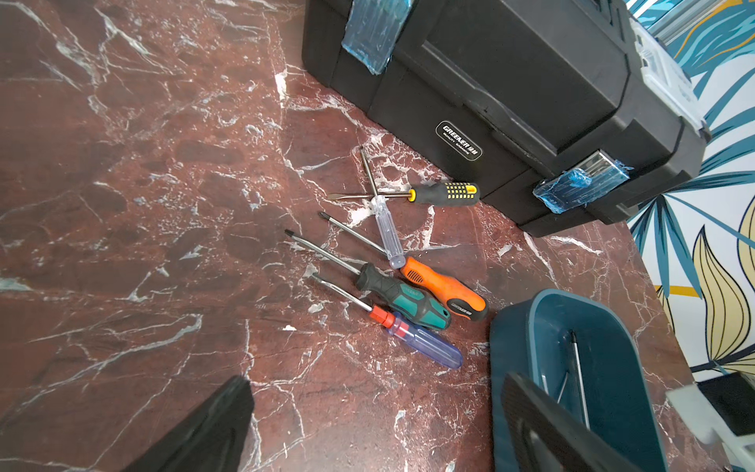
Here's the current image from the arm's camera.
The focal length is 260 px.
How far do the arm's fingertips sit from the orange screwdriver at x=462, y=302? A rough figure will do.
Answer: Around 19 centimeters, I'd say.
How far in the gripper's pointing direction does the teal storage box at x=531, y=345 lie beyond the fingertips? A rough figure will do.
Answer: About 10 centimeters, forward only.
Which direction and how far sideways to align the fingertips with the teal storage box? A rough figure will do.
Answer: Roughly 14 centimeters right.
